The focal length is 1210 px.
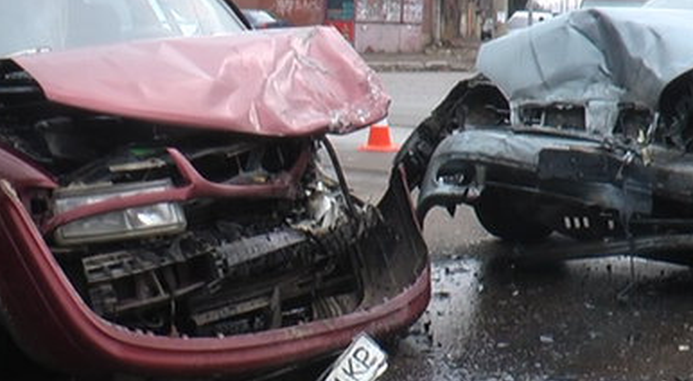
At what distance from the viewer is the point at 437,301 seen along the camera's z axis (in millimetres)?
5708

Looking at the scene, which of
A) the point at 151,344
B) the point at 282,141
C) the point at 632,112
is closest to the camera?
the point at 151,344

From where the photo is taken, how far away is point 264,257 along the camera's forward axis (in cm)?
433

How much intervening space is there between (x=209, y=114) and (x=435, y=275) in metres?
2.33

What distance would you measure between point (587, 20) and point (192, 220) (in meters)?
2.41

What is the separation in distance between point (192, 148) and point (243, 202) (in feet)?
0.87

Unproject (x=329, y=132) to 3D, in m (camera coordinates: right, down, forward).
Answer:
(-0.06, -0.22, 4.48)

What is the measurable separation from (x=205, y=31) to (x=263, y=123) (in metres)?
1.44

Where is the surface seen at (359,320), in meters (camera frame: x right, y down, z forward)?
(0.05, 0.48, 4.45)

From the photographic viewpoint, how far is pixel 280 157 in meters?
4.61

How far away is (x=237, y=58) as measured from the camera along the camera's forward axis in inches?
181

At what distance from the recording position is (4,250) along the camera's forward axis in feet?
12.7

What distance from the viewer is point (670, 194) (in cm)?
529

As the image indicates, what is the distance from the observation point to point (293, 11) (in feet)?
128

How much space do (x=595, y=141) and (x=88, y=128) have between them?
230cm

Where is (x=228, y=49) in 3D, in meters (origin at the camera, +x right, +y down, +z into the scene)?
(-0.45, -0.54, 4.66)

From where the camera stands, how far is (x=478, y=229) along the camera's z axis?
746 centimetres

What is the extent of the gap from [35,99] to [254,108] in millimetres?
832

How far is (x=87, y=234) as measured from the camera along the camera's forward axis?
400 centimetres

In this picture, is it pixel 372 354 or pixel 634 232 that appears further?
pixel 634 232

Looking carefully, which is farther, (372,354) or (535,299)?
(535,299)

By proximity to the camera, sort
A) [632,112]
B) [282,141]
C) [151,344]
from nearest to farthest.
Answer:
1. [151,344]
2. [282,141]
3. [632,112]

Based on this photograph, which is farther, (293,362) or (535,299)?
(535,299)
